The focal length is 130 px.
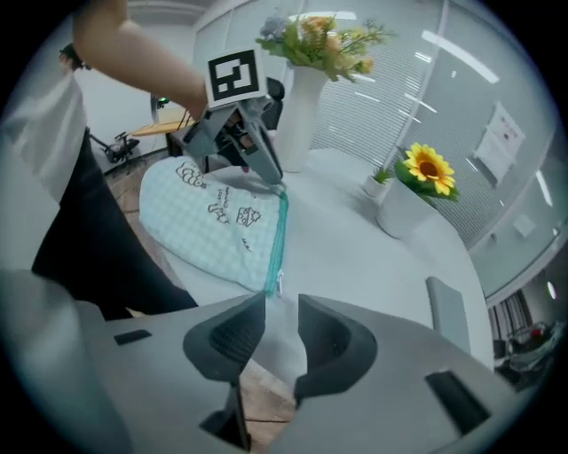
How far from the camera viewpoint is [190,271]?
0.117m

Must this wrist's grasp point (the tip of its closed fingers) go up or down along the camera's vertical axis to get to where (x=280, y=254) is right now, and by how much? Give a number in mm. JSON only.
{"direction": "up", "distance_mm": 20}

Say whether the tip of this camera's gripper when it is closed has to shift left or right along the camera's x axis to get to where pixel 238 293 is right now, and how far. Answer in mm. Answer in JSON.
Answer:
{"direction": "left", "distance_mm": 35}

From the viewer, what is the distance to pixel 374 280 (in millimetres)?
156

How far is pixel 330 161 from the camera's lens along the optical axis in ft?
1.602

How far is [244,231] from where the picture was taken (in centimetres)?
14.7

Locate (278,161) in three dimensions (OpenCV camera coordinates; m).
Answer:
(-0.006, -0.107, 0.215)

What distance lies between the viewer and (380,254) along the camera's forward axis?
19.2cm

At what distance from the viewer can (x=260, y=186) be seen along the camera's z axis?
251 mm

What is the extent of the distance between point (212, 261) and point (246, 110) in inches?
6.55

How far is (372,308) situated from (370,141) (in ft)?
3.665

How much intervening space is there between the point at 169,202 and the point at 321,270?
7.17 inches

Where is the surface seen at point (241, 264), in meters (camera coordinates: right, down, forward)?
(-0.036, 0.036, 0.115)

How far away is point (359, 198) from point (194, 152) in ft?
1.203

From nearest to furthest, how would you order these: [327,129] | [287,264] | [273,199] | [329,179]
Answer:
1. [287,264]
2. [273,199]
3. [329,179]
4. [327,129]

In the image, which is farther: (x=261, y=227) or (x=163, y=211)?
(x=261, y=227)

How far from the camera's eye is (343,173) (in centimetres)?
42.4

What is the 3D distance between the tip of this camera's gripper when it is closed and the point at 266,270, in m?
0.020

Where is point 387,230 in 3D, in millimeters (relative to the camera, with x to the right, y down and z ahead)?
(215, 13, 233)

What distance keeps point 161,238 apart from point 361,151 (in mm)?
1205

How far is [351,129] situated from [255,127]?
1.068m

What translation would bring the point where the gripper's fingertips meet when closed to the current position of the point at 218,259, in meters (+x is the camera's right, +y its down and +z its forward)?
(-0.048, -0.022, 0.004)

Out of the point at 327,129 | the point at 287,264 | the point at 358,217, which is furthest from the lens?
the point at 327,129

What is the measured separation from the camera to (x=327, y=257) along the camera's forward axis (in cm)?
17.0

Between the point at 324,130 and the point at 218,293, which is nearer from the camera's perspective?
the point at 218,293

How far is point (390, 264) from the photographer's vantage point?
180 millimetres

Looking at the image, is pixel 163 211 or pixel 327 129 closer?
pixel 163 211
